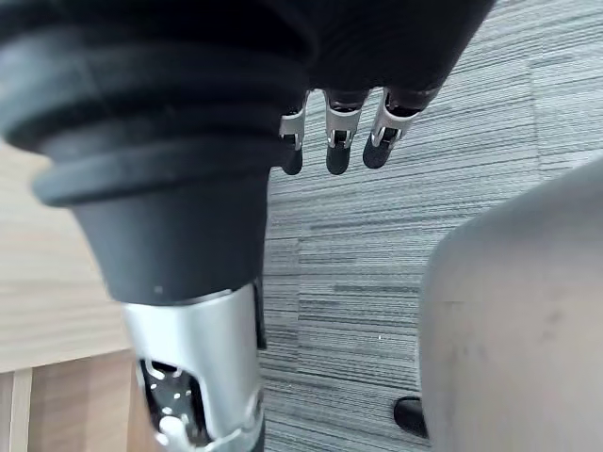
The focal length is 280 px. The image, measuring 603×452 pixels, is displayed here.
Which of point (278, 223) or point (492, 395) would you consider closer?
point (492, 395)

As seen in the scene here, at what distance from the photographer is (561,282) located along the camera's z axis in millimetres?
93

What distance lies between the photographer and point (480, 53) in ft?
1.74

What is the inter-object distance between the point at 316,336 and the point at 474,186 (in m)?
0.43

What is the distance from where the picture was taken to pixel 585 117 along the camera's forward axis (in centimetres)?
44.6

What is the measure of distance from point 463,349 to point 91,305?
41.1cm

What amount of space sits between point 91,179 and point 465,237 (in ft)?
0.47

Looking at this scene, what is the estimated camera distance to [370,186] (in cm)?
60.5

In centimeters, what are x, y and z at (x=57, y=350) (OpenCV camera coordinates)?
(-27.5, 13.1, 32.4)

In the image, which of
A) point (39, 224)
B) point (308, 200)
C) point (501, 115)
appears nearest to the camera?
point (39, 224)

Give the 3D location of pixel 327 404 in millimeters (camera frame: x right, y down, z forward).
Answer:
(70, 351, 594)

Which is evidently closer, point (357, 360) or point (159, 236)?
point (159, 236)

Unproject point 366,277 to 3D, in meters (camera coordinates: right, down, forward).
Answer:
(0.149, 0.082, 0.587)

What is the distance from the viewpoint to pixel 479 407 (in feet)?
0.36

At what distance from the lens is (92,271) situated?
0.36 meters

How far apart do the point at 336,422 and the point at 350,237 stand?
1.256ft

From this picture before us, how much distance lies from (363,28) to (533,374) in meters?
0.12

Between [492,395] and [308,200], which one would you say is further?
[308,200]

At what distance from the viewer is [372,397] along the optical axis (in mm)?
552

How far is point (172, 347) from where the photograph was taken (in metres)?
0.06

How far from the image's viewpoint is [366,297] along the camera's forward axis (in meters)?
0.58

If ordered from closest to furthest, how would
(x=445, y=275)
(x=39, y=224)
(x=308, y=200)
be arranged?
(x=445, y=275), (x=39, y=224), (x=308, y=200)

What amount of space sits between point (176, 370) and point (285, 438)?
2.320 ft
